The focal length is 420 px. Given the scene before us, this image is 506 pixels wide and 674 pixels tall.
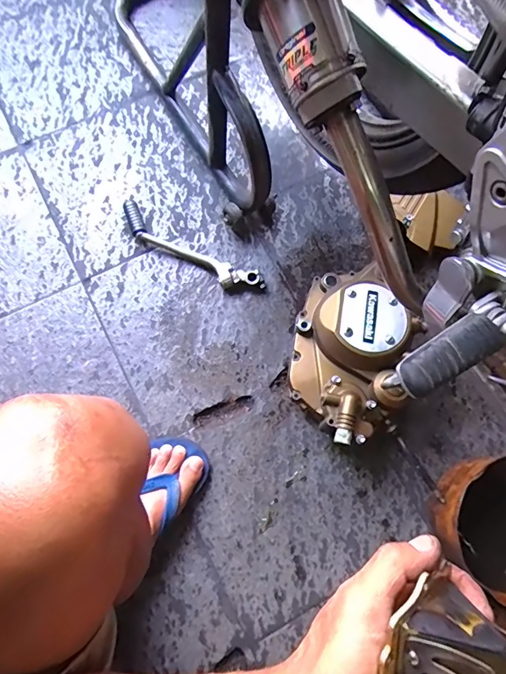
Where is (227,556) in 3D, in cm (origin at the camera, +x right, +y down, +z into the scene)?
(-3.6, 31.0, 59.9)

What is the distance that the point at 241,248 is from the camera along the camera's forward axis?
0.720 meters

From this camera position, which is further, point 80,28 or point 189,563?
point 80,28

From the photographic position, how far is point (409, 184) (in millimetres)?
497

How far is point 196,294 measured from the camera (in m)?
0.695

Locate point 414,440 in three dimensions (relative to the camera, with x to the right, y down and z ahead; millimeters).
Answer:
(245, 158, 645)

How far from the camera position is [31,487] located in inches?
7.60

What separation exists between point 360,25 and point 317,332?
14.55 inches

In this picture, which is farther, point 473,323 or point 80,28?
point 80,28

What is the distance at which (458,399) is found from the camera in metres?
0.666

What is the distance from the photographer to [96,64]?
795 mm

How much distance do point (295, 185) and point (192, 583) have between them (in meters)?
0.656

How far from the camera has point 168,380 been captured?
0.663 m

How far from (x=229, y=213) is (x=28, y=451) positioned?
0.547 meters

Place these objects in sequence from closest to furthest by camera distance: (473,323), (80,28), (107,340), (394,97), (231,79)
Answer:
1. (473,323)
2. (394,97)
3. (231,79)
4. (107,340)
5. (80,28)

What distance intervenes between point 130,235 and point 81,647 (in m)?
0.591

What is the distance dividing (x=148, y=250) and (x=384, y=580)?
610 mm

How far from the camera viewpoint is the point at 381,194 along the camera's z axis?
1.228ft

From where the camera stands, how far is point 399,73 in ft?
1.185

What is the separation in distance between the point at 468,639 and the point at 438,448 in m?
0.476

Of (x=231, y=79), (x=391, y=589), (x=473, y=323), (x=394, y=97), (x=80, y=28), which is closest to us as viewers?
(x=391, y=589)

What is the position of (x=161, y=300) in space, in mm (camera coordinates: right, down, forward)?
(-150, -59, 691)

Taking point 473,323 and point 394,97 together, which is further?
point 394,97
